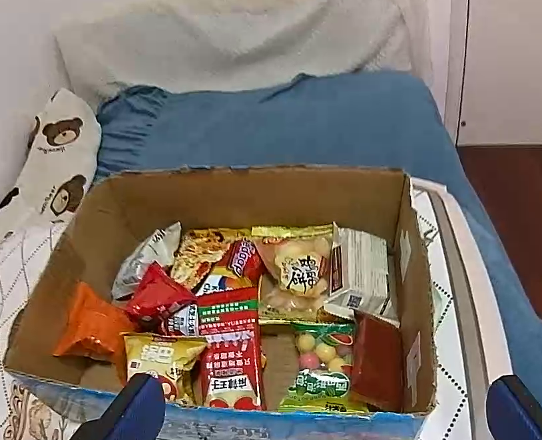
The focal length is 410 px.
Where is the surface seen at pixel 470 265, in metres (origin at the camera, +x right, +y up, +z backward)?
(0.220, -0.048, -0.418)

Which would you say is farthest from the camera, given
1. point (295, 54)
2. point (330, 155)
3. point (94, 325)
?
point (295, 54)

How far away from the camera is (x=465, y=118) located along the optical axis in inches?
70.69

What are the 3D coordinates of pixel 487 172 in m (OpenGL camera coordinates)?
(0.992, 0.243, -1.724)

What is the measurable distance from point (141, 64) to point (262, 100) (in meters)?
0.585

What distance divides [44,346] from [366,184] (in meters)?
0.343

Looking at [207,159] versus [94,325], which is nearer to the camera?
[94,325]

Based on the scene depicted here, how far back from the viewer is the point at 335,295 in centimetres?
37.9

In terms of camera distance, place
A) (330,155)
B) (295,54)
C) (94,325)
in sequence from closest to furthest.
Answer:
(94,325) → (330,155) → (295,54)

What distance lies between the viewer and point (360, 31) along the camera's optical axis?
1.441 metres

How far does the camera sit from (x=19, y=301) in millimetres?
473

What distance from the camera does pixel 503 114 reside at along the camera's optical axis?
1.756 meters

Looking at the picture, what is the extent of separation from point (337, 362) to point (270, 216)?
185 millimetres

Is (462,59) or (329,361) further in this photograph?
(462,59)

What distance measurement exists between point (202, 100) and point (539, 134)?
1.693m

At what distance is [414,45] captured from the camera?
58.29 inches

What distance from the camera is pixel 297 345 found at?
0.362m

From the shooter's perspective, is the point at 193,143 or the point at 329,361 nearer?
the point at 329,361

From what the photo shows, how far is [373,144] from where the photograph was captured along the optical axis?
3.782ft

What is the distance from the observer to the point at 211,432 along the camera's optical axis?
284 mm

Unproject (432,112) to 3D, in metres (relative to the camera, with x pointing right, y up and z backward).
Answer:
(0.517, 0.364, -1.249)

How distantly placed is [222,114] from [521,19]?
1342 mm

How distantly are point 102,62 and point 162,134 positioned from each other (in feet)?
1.797
